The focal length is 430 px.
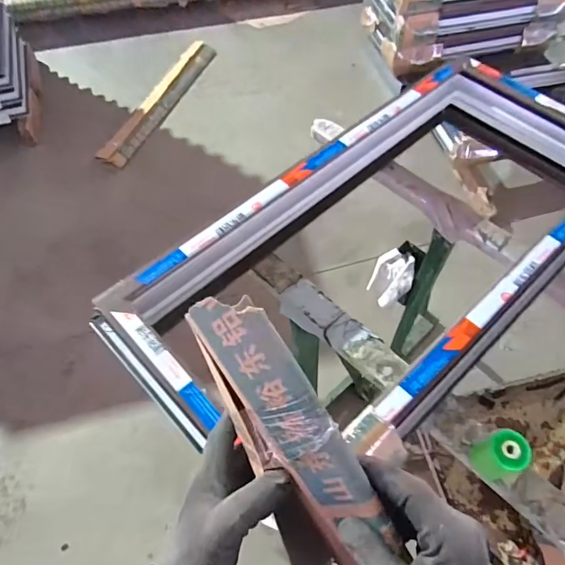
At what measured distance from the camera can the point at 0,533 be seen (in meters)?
1.347

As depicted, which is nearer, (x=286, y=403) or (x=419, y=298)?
(x=286, y=403)

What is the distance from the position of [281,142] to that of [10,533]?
6.821 ft

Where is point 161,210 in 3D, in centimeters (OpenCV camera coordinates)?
(-62.8, -36.4, 236.8)

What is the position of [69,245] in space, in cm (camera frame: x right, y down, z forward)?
(-98.2, -16.1, 211.4)

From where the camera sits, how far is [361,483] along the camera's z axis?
0.289 metres

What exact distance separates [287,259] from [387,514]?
1.617 metres

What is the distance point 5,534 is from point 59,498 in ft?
0.557

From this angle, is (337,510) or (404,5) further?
(404,5)

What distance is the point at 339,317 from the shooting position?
807 mm

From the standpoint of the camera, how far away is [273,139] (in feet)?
8.095

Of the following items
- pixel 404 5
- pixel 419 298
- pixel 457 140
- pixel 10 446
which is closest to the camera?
pixel 419 298

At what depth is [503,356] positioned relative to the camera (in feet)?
5.282

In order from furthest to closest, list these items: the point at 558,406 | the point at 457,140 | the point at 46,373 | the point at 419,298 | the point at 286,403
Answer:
the point at 457,140, the point at 46,373, the point at 419,298, the point at 558,406, the point at 286,403

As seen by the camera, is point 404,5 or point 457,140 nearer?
point 457,140

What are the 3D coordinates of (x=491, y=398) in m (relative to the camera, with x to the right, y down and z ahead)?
(0.476, 0.265, 0.926)

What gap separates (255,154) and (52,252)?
113.1 centimetres

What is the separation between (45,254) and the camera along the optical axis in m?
2.049

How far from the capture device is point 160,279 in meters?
0.720

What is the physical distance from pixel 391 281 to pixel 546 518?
0.716 meters

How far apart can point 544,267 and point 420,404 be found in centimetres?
34.3

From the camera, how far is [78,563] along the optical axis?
1.311 meters

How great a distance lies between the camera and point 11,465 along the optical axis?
5.012 feet
